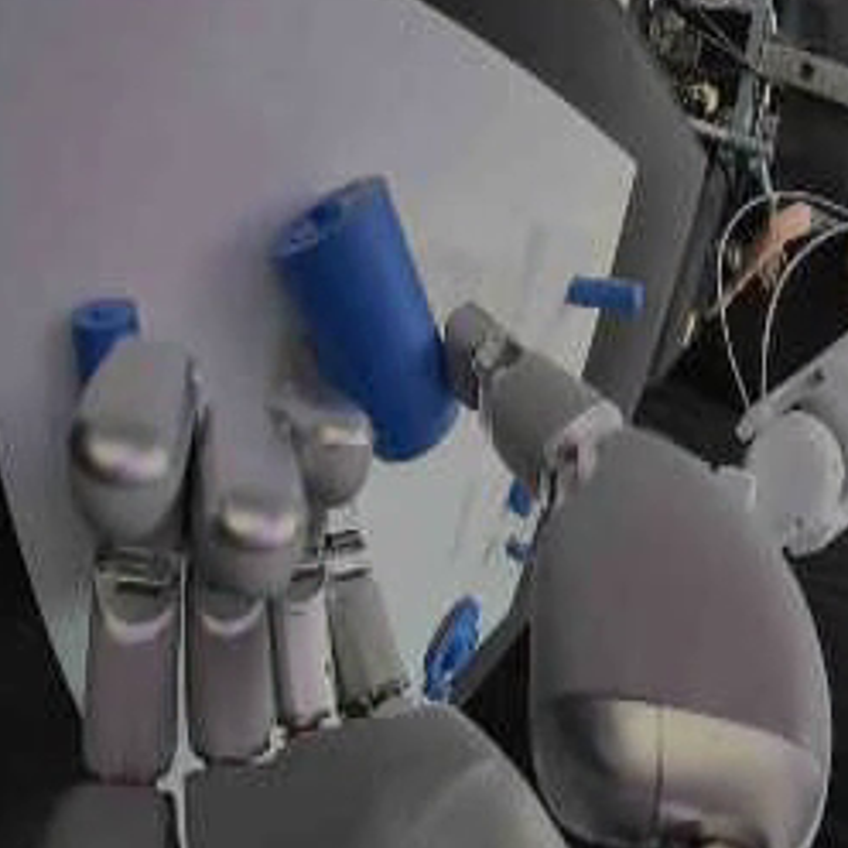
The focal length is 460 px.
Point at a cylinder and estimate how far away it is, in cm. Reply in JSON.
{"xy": [343, 265], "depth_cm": 10.9}
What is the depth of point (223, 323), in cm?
11.6
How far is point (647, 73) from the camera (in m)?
0.276
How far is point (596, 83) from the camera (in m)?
0.222
